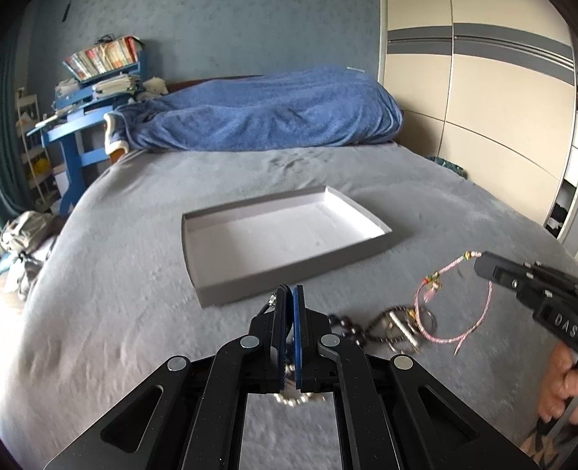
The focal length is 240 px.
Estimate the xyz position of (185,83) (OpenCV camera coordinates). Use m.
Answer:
(-0.738, -1.085, 1.306)

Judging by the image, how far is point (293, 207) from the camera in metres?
0.464

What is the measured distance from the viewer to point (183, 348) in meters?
0.213

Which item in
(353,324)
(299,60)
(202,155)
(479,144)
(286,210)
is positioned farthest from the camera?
(299,60)

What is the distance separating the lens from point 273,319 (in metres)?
0.095

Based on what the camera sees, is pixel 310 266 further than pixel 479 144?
No

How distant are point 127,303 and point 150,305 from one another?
0.038m

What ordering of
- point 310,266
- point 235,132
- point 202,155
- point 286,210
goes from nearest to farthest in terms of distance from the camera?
1. point 310,266
2. point 286,210
3. point 202,155
4. point 235,132

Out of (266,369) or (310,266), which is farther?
(310,266)

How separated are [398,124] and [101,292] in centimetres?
122.8

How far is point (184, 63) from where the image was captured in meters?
1.238

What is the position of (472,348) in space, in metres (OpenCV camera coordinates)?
(0.222, 0.136, 0.194)

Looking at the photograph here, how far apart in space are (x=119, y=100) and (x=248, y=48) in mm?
991

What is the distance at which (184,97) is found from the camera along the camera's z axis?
1020mm

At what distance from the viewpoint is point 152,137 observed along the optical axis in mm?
811

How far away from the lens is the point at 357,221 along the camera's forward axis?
1.362ft

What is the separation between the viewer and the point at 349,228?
407 mm

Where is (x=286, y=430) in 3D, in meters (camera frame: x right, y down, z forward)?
(-0.003, 0.166, 0.148)

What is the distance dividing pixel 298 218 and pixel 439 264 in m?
0.264

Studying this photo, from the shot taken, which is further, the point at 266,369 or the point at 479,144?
the point at 479,144

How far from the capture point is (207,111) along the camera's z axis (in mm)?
903

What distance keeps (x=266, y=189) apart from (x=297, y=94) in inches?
29.22

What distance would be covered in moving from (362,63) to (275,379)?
2249mm
